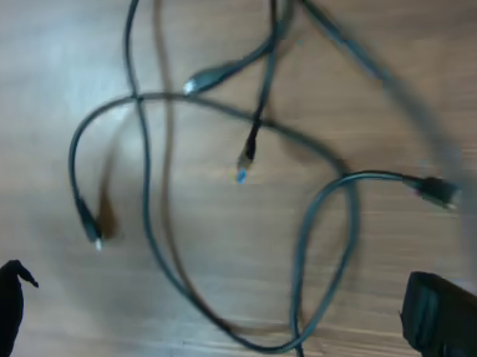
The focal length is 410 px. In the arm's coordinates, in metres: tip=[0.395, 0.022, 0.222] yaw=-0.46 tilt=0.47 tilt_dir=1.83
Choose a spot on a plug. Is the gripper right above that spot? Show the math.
Plug: at (437, 189)
Where the gripper would land: (314, 165)
Gap right in the image ≈ 0.086 m
Gap up in the image ≈ -0.013 m
Image right, in the arm's axes = (cos(yaw), sin(yaw)) = (cos(-0.46), sin(-0.46)) = (0.896, -0.444)
Image up, in the arm's axes = (-sin(yaw), cos(yaw)) = (0.444, 0.896)
Move = gap right × image right + gap up × image up = 0.086 × (0.896, -0.444) + (-0.013) × (0.444, 0.896) = (0.071, -0.050) m
New position = tip + move = (0.395, 0.022) + (0.071, -0.050) = (0.466, -0.028) m
Distance to move = √(0.071² + (-0.050)²) = 0.087 m
Lined up (within 0.02 m)? 0.087 ≥ 0.02, so no
